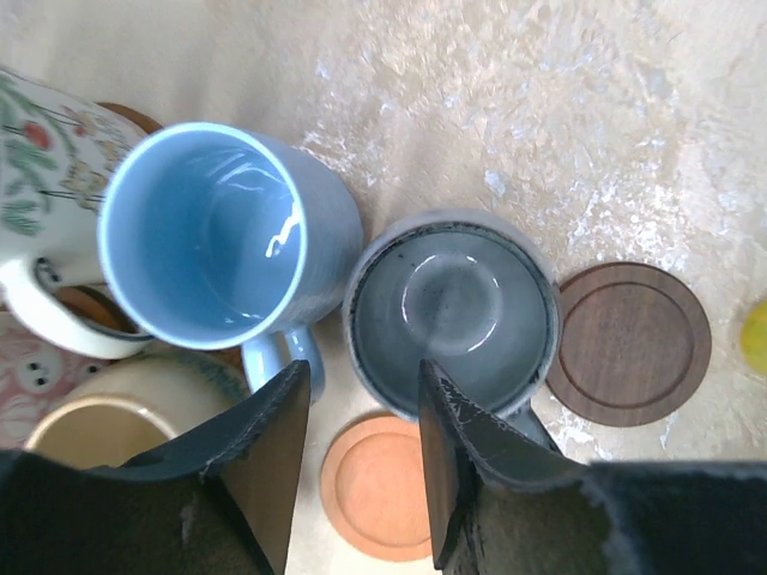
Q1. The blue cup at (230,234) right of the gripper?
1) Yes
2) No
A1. 2) No

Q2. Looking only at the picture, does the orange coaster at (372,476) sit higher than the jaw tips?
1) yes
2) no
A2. 2) no

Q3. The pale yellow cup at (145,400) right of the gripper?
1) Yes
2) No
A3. 2) No

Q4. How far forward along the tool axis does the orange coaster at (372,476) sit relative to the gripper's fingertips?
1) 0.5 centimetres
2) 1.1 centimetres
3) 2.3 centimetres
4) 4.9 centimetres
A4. 3) 2.3 centimetres

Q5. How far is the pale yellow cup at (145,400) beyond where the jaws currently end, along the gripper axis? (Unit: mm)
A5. 16 millimetres

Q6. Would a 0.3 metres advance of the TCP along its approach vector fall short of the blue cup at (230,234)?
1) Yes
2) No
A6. 2) No

